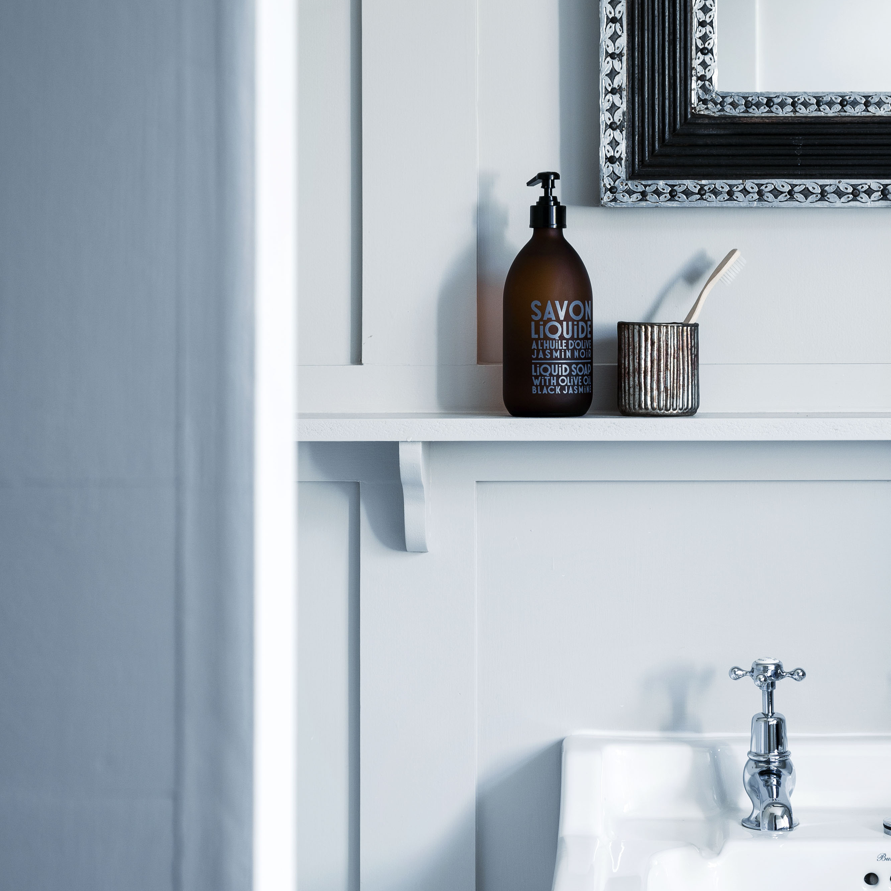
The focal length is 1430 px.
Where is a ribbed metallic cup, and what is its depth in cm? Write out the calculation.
Location: (658, 368)
Endpoints: (658, 323), (658, 414)
Apparent size = 414 − 323 = 91 px
Real size ≈ 8.5 cm
Depth = focal length × real size / apparent size = 1430 × 8.5 / 91 = 133.6 cm
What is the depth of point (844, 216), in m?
1.428
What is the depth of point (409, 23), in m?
1.418
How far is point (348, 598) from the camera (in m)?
1.434
